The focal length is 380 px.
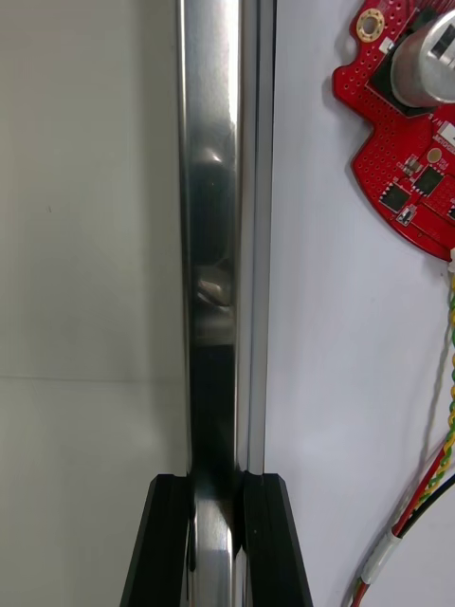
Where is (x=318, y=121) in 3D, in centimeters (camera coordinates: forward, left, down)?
(9.2, -2.4, -4.5)

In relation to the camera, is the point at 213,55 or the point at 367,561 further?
the point at 367,561

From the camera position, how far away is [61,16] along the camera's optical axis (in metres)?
0.083

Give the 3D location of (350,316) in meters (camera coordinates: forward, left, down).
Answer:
(0.108, -0.038, 0.004)

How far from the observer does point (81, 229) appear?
0.316 feet

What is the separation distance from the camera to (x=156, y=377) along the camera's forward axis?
0.355 feet

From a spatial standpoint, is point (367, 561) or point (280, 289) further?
point (367, 561)

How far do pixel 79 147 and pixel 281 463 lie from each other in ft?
0.361

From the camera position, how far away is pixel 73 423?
114mm

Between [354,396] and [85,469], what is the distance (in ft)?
0.289

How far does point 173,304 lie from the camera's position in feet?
0.338

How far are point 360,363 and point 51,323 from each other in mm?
91

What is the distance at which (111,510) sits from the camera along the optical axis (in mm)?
123

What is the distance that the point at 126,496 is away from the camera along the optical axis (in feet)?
0.400

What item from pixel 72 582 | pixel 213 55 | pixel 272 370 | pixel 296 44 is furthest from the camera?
pixel 72 582

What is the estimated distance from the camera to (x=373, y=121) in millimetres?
91

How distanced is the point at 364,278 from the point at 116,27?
3.44 inches
